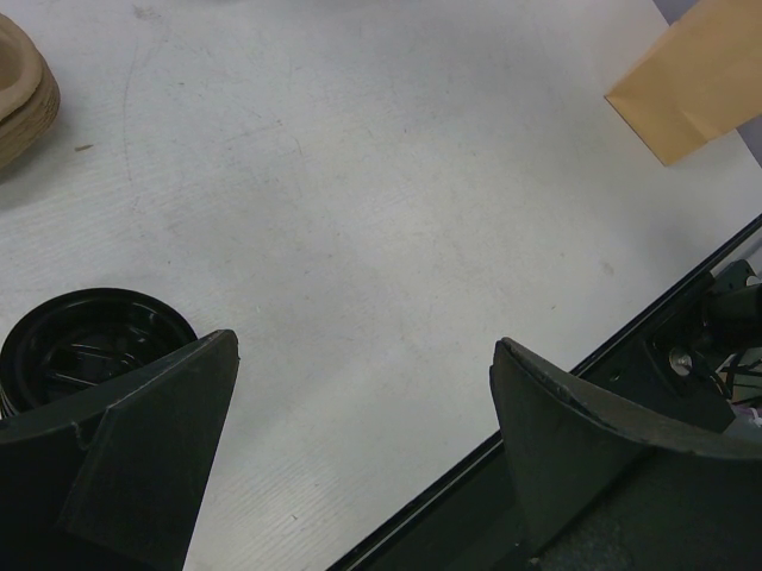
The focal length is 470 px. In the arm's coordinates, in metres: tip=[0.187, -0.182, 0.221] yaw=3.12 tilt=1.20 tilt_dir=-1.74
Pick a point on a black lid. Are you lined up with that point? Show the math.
Black lid: at (86, 338)
Going straight down, the gripper lands at: (274, 392)
Gap right in the picture ≈ -0.111 m
Gap up in the picture ≈ 0.020 m
Picture right, in the arm's axes = (cos(yaw), sin(yaw)) = (cos(3.12), sin(3.12)) = (-1.000, 0.022)
Picture up, in the arm's axes = (-sin(yaw), cos(yaw)) = (-0.022, -1.000)
Move = gap right · picture right + gap up · picture up = -0.111 · (-1.000, 0.022) + 0.020 · (-0.022, -1.000) = (0.111, -0.022) m
Goal = tip + move = (0.187, -0.182) + (0.111, -0.022) = (0.298, -0.204) m
Length of the move = √(0.111² + (-0.022)²) = 0.113 m
Lined up (within 0.02 m)? 0.113 ≥ 0.02, so no
